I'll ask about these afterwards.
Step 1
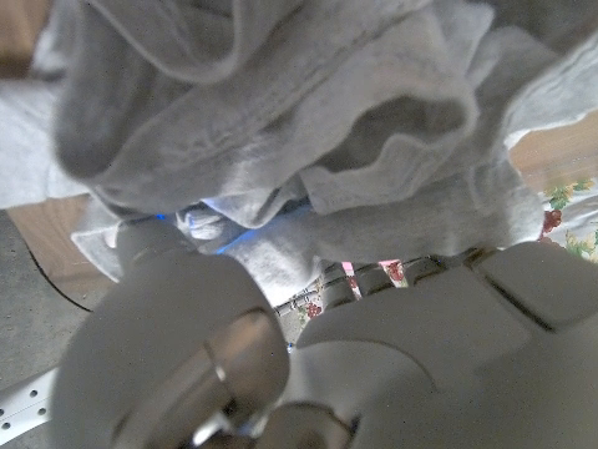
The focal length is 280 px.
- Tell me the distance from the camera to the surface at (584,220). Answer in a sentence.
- As far as I can tell, the surface at (584,220) is 43.7cm from the camera.
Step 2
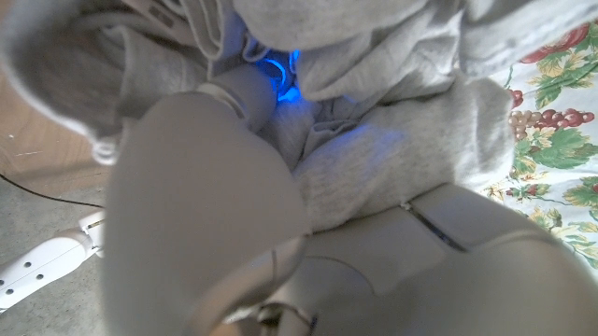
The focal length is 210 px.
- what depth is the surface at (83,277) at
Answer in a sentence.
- Seen from the camera, the surface at (83,277) lies at a depth of 78.9cm.
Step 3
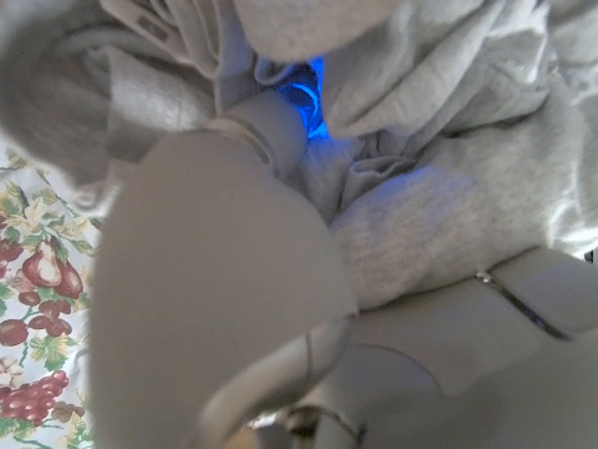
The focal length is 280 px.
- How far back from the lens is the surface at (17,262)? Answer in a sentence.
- In camera coordinates, the surface at (17,262) has a depth of 46.6cm.
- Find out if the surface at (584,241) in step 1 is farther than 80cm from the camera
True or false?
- false
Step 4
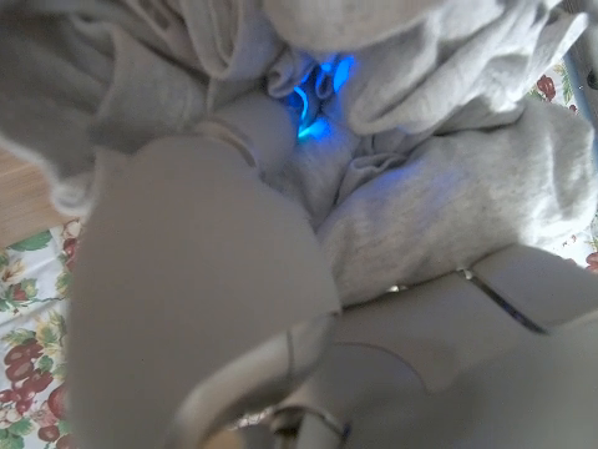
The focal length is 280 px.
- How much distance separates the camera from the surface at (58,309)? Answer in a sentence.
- The surface at (58,309) appears at a camera distance of 43.6cm.
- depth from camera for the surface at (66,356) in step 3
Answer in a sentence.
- The camera is separated from the surface at (66,356) in step 3 by 50.9cm.
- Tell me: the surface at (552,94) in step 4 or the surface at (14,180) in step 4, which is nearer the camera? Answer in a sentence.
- From the camera's viewpoint, the closer of the surface at (552,94) in step 4 and the surface at (14,180) in step 4 is the surface at (14,180) in step 4.
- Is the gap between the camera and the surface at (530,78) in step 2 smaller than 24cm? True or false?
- false
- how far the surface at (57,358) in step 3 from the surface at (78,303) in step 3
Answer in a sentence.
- Taking depth into account, the surface at (57,358) in step 3 and the surface at (78,303) in step 3 are 11.3cm apart.
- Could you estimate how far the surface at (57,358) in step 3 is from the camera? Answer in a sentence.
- The estimated depth of the surface at (57,358) in step 3 from the camera is 50.7cm.
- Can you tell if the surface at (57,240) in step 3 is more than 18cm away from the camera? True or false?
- true
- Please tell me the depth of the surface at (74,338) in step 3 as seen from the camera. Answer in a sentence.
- From the lens, the surface at (74,338) in step 3 is about 49.9cm away.
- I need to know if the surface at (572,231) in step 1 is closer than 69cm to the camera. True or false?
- true
